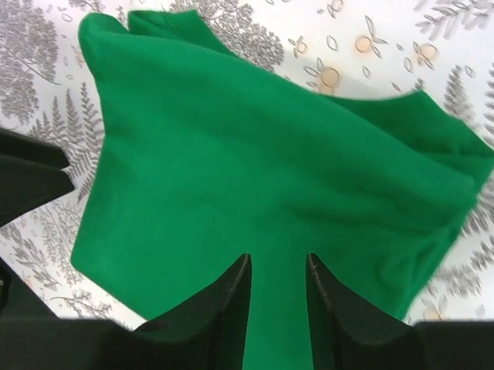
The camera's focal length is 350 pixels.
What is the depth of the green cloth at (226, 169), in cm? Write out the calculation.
True size ≈ 23.2 cm
Edge pixels: (99, 92), (420, 288)
Size in the image = √((420 − 99)² + (288 − 92)²) = 376 px
Distance from the camera = focal length × true size / size in the image = 350 × 23.2 / 376 = 21.6 cm
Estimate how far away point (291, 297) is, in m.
0.20
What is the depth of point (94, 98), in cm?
27.2
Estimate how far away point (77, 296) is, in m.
0.33
